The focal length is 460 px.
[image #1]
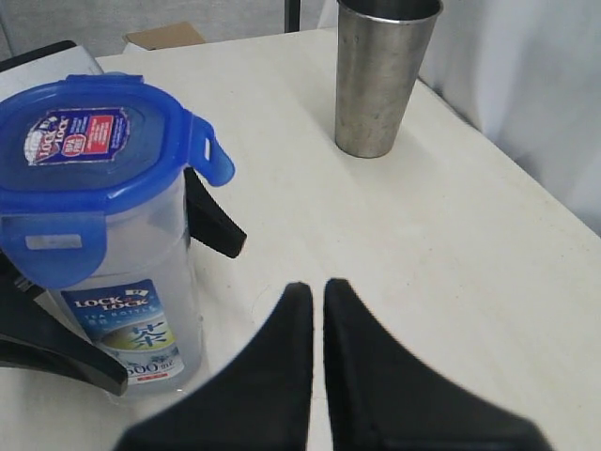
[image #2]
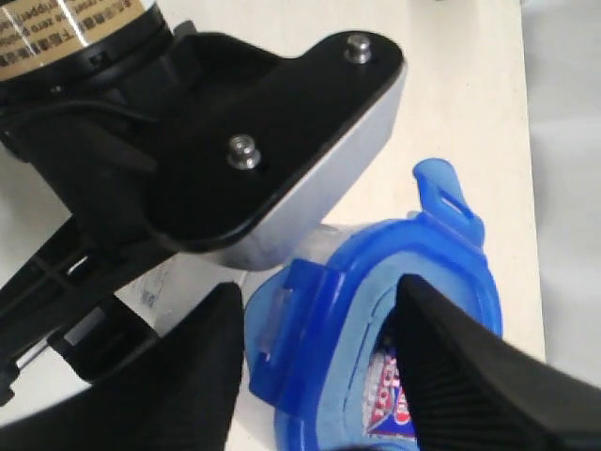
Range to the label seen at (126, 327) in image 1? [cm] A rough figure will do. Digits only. 23
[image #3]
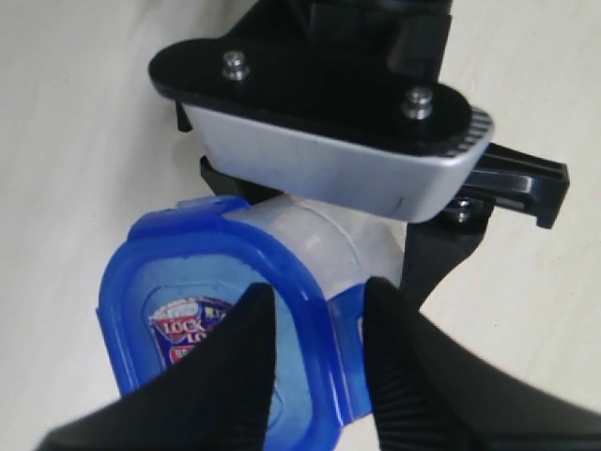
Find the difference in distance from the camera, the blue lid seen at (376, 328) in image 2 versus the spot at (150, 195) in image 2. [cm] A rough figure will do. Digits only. 3
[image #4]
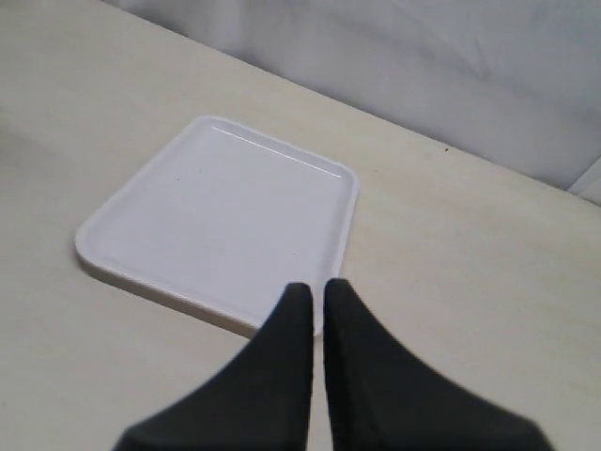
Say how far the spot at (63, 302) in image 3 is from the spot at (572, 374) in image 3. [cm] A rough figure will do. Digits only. 41
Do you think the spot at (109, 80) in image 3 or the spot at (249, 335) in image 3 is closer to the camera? spot at (249, 335) in image 3
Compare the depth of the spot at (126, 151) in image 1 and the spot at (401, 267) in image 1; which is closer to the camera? spot at (126, 151) in image 1
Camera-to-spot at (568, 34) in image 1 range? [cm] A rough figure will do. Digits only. 40
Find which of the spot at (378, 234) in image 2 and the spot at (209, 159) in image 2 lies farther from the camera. spot at (378, 234) in image 2
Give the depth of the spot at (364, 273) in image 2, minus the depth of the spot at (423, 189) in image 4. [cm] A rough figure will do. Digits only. -48
